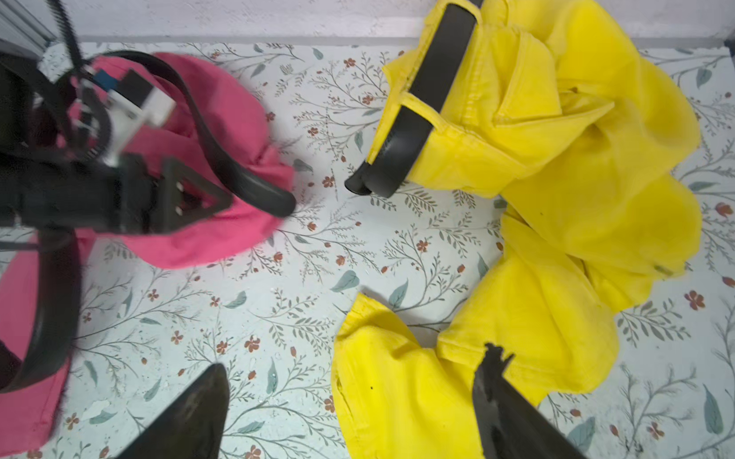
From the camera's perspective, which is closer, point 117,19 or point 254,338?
point 254,338

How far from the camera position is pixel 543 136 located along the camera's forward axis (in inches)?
11.01

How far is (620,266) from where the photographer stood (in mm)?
274

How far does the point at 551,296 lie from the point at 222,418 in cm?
29.8

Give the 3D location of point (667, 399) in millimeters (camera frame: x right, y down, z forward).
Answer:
(271, 143, 293)

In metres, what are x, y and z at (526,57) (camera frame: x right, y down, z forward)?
(0.156, -0.159, 0.295)

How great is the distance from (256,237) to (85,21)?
601mm

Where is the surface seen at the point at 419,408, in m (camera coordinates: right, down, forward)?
(0.047, 0.151, 0.284)

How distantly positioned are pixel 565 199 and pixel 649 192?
61 millimetres

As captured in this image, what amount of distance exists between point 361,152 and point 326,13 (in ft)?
0.832

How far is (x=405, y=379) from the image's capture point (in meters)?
0.282

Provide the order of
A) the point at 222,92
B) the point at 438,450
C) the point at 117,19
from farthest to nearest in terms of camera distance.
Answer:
the point at 117,19
the point at 222,92
the point at 438,450

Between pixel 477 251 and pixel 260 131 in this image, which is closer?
pixel 477 251

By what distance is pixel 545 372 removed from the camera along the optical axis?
295 millimetres

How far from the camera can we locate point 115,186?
9.21 inches

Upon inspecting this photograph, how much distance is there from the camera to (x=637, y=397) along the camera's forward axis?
0.295 metres

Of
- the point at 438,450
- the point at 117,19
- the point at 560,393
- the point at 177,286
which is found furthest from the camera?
the point at 117,19

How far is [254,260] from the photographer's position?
0.364 meters

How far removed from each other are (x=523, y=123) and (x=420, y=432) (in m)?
0.279

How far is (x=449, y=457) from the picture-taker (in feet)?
0.916

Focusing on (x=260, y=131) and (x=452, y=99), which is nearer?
(x=452, y=99)

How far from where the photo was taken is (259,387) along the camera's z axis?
1.049ft

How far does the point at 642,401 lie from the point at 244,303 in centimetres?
40.6
